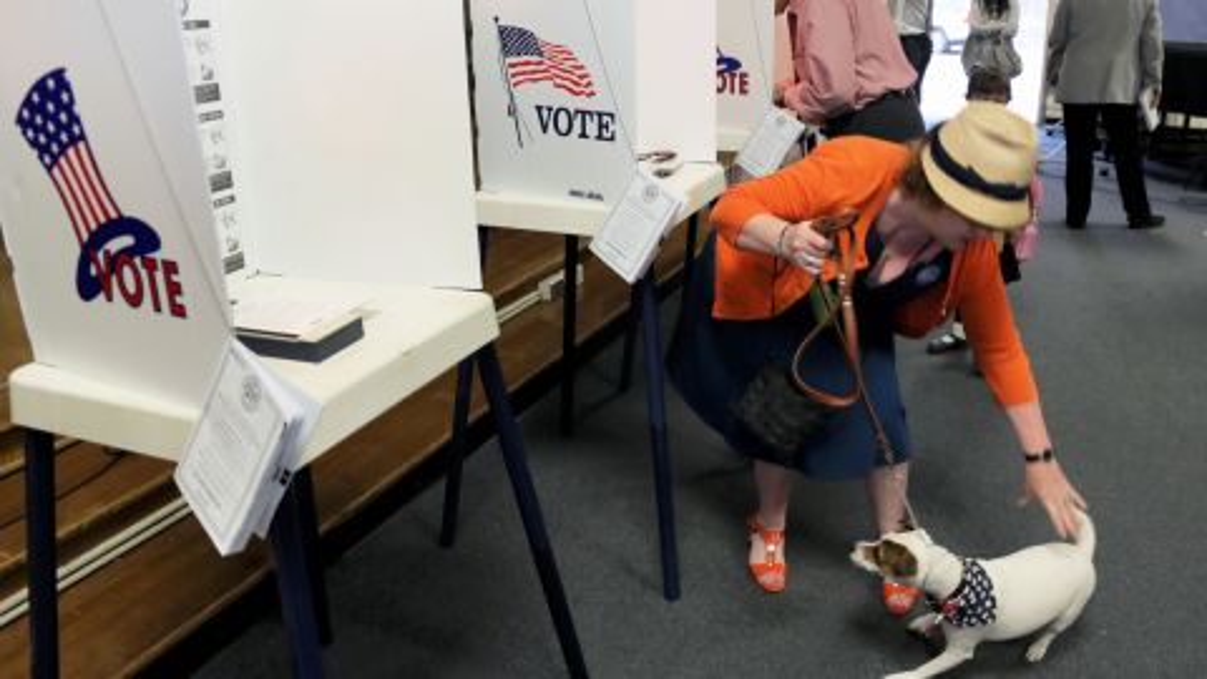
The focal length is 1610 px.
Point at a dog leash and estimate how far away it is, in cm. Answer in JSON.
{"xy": [848, 345], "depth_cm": 368.1}
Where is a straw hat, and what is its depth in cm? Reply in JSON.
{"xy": [984, 164], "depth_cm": 319.4}
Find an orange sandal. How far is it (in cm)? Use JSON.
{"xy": [773, 559], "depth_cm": 416.3}
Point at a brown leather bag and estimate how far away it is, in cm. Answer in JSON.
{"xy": [790, 391], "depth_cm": 372.5}
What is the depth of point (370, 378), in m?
2.790
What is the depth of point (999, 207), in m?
3.197
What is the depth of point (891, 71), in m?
5.066
